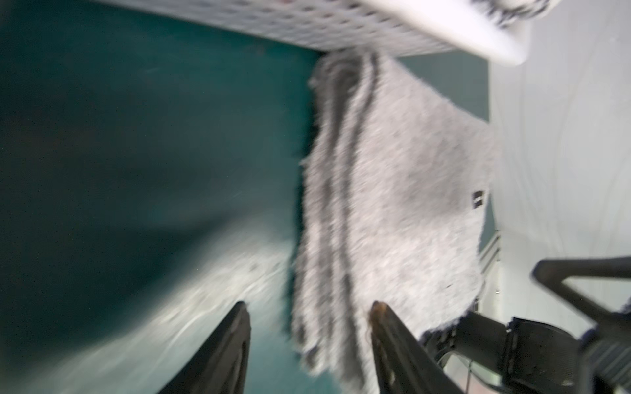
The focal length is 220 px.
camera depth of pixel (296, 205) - 157 mm
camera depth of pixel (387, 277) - 172 mm
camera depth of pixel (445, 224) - 219 mm
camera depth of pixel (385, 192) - 159 mm
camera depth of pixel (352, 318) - 152 mm
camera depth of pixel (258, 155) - 138 mm
